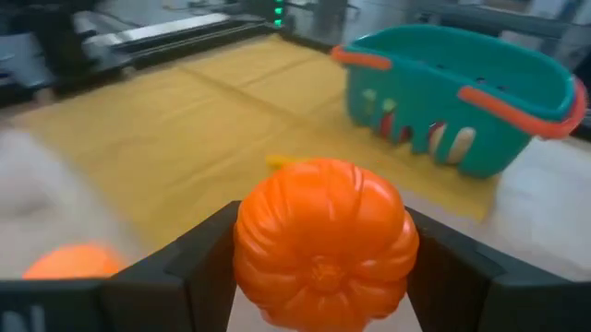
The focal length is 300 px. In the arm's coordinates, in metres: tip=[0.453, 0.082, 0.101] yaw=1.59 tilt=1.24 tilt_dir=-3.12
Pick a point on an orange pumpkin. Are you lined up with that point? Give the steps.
Orange pumpkin: at (322, 244)
Where the gripper would land if it went straight down: (323, 214)
Error right in the image ≈ -0.004 m
Error up in the image ≈ -0.027 m
Image right, in the arm's axes = (cos(yaw), sin(yaw)) = (cos(1.59), sin(1.59)) = (-0.019, 1.000)
Image up, in the arm's axes = (-sin(yaw), cos(yaw)) = (-1.000, -0.019)
Move = error right · image right + error up · image up = -0.004 · (-0.019, 1.000) + (-0.027) · (-1.000, -0.019) = (0.027, -0.003) m
New position = tip + move = (0.453, 0.082) + (0.027, -0.003) = (0.480, 0.079) m
Distance to move = √(0.027² + (-0.003)²) = 0.027 m
Lined up (within 0.02 m)? 0.027 ≥ 0.02, so no
